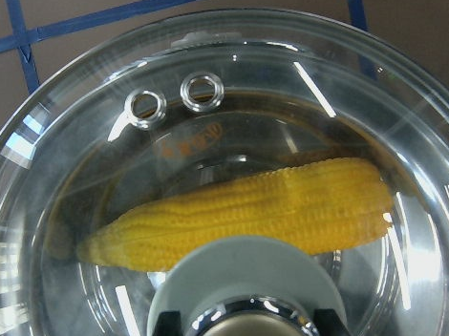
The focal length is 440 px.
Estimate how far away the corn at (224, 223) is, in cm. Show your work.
Actual span ≈ 17.2 cm
Edge pixels: (78, 250), (389, 194)
Span in the image = √((389 - 78)² + (250 - 194)²) = 316 px
Depth = focal length · actual span / span in the image = 440 · 17.2 / 316 = 23.9 cm
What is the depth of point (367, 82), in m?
0.20
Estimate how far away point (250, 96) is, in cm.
22.5
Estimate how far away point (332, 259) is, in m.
0.28
